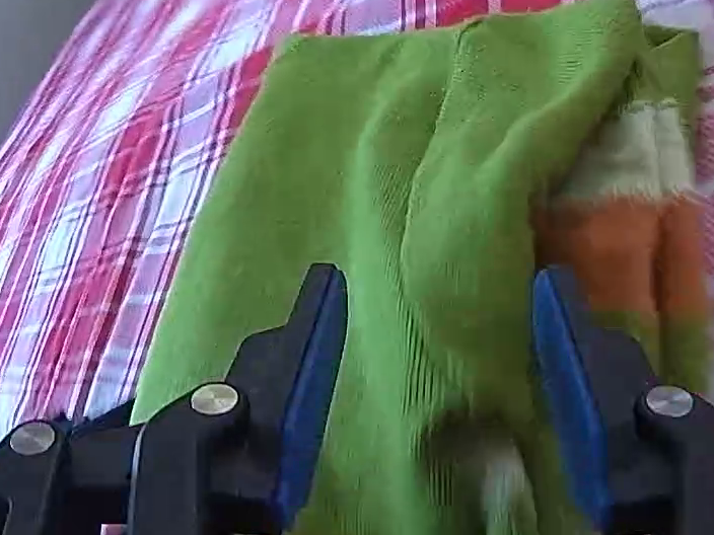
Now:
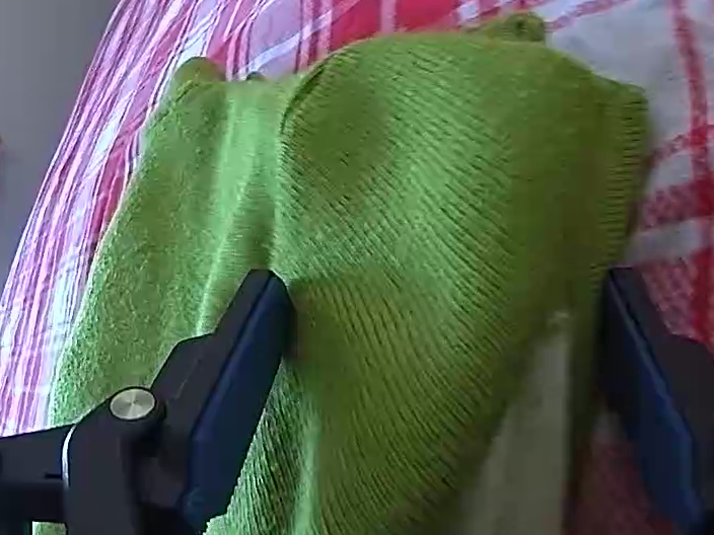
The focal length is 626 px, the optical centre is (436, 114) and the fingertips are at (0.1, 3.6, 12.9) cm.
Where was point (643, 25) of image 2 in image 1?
[694, 14]
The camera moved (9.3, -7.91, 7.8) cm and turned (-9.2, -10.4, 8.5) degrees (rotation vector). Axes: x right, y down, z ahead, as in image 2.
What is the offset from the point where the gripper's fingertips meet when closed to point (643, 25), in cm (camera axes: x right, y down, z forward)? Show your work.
Match in image 1: (694, 14)
Lens distortion: too large to triangulate
Depth ~ 13.4 cm
Right of the camera ~ 4.6 cm
Down from the camera ~ -2.0 cm
From the fingertips = (right, down, depth) - fingertips = (4.6, -2.0, 13.4) - (0.1, 3.6, 12.9) = (4.5, -5.6, 0.5) cm
Would closing now pinch that exact spot? no
